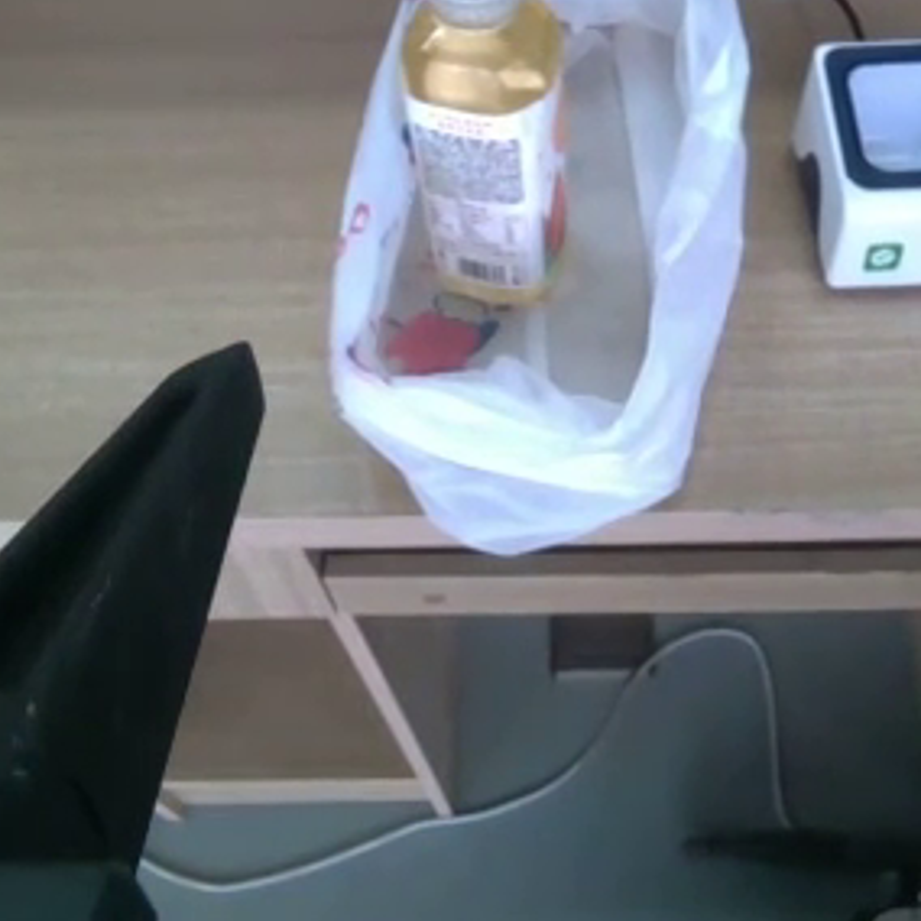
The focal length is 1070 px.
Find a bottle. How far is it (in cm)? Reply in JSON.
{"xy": [481, 37], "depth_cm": 38.9}
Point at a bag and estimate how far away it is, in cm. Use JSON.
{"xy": [523, 403], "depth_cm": 37.4}
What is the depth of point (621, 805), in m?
1.034
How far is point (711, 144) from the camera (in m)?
0.472
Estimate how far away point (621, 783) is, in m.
1.045
